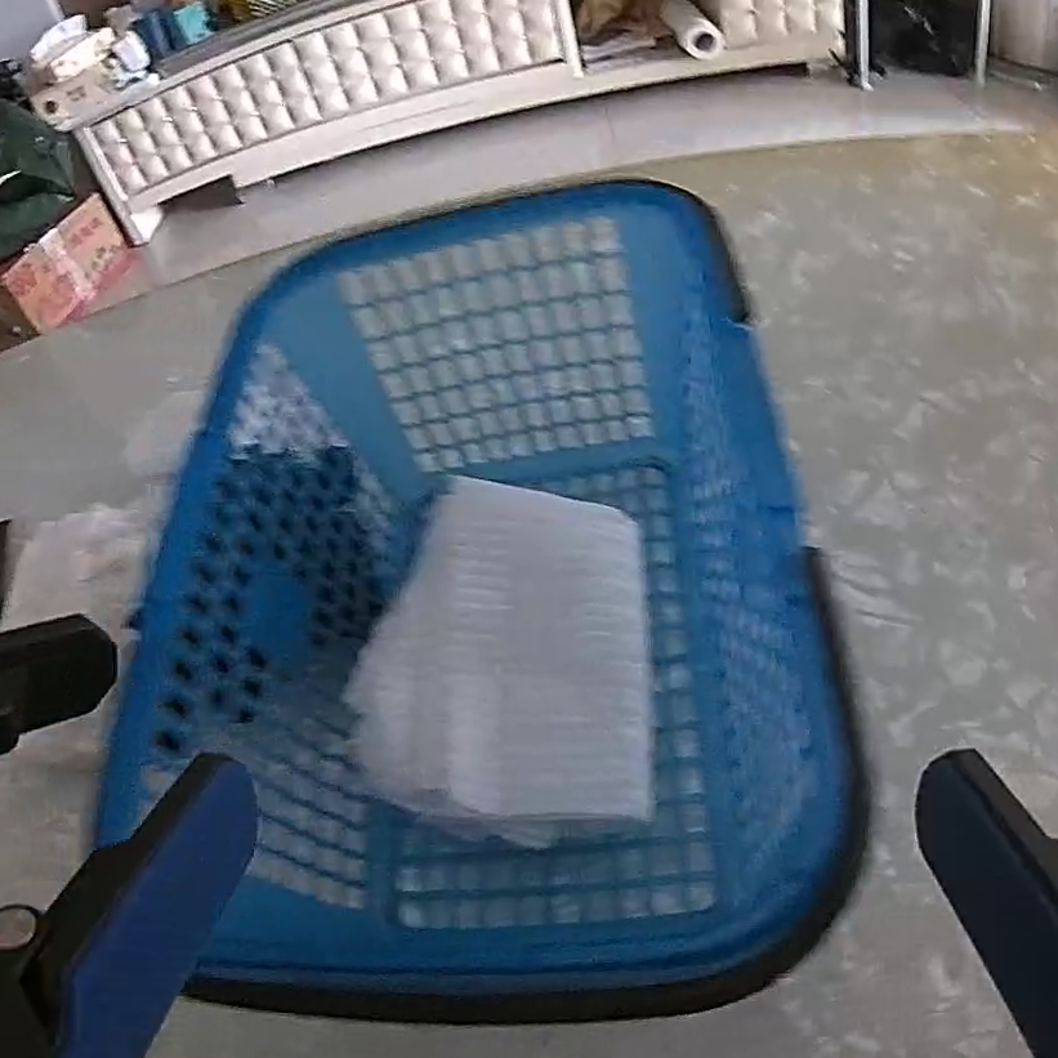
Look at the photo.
### Would the folded towel seen at (521, 659) turn out narrow enough for fingers spreading to 70 mm? Reply YES or NO.
NO

### Hey, the place where the folded towel seen at (521, 659) is: how would the low cabinet seen at (392, 66) have to move to get there, in the camera's left/right, up/down and forward/back? [mm]
right 359 mm, down 933 mm, back 1046 mm

